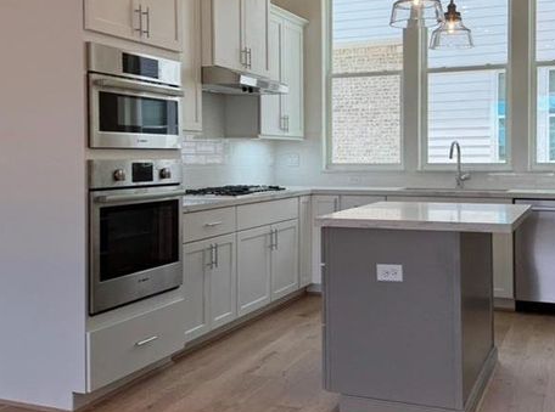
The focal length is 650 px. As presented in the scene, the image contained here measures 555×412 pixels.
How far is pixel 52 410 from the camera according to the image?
3102mm

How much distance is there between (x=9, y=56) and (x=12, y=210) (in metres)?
0.72

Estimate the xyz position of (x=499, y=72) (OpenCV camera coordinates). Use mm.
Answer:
(1857, -1118, 5306)

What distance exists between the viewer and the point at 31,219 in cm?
310

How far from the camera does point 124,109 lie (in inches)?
124

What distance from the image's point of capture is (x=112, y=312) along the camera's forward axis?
126 inches

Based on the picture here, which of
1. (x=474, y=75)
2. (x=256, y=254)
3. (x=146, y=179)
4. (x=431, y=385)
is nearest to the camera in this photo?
(x=431, y=385)

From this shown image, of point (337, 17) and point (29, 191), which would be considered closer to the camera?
point (29, 191)

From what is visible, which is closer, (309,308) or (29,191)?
(29,191)

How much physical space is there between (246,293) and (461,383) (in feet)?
6.53

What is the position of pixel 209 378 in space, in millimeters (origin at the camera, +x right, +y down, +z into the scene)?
(-349, 900, 3522)

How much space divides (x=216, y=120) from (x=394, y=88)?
1.66 meters

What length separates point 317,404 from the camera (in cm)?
314

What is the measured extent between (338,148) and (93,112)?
3303 mm

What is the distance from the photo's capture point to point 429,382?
2.78 metres

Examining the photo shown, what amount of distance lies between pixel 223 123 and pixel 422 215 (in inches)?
108

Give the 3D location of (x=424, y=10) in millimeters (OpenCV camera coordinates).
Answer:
(710, -949, 3073)

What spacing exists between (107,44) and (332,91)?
3190 mm

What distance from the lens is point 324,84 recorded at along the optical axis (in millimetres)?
5929

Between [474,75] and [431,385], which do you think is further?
[474,75]

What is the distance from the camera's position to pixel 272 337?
14.1ft

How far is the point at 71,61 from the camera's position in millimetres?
2936

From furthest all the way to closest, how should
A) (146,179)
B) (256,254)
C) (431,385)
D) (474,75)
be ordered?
(474,75) → (256,254) → (146,179) → (431,385)
